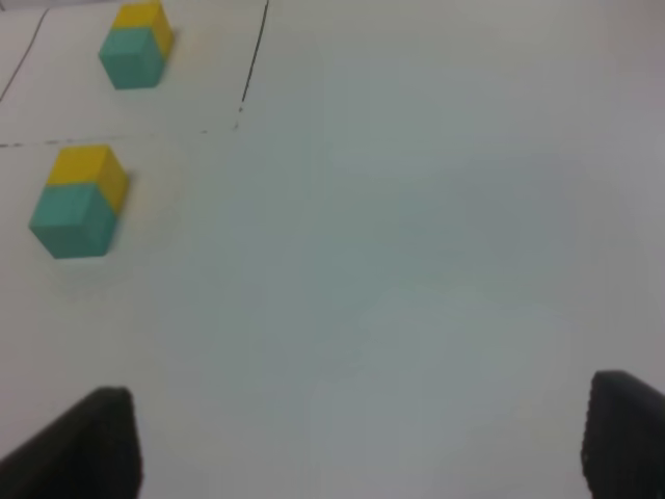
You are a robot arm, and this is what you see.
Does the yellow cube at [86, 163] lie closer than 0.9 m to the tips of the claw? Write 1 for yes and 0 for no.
1
